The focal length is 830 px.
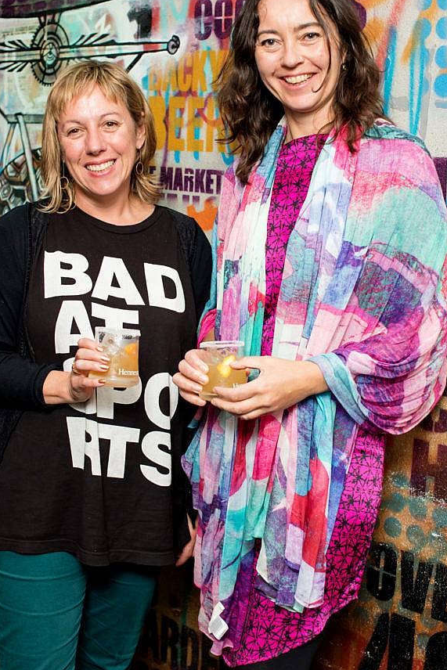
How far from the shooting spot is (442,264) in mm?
1654

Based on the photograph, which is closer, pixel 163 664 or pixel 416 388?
pixel 416 388

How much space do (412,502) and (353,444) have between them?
35 centimetres

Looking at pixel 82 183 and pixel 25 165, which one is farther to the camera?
pixel 25 165

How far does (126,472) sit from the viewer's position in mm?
1904

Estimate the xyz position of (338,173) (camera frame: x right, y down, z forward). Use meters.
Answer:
(0.23, -0.32, 1.66)

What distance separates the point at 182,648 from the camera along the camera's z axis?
2.57 m

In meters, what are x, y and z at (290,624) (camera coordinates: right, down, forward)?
(0.14, 0.61, 1.75)

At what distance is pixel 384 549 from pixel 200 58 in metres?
1.39

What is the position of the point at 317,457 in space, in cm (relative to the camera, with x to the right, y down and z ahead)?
(19, 25, 168)

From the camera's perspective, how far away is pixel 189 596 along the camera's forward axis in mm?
2530

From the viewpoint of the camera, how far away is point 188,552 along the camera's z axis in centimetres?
208

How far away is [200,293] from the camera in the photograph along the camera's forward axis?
2.04 m

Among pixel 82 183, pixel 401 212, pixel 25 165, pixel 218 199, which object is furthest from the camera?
pixel 25 165

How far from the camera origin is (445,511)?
1.91 m

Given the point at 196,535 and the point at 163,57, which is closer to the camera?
the point at 196,535

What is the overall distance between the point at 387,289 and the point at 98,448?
0.73 meters

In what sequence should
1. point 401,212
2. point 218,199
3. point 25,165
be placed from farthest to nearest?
1. point 25,165
2. point 218,199
3. point 401,212

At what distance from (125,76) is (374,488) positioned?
1.11 metres

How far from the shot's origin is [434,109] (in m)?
1.83

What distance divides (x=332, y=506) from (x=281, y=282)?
18.5 inches

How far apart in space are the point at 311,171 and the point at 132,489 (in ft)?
2.68

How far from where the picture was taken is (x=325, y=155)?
1.69 meters
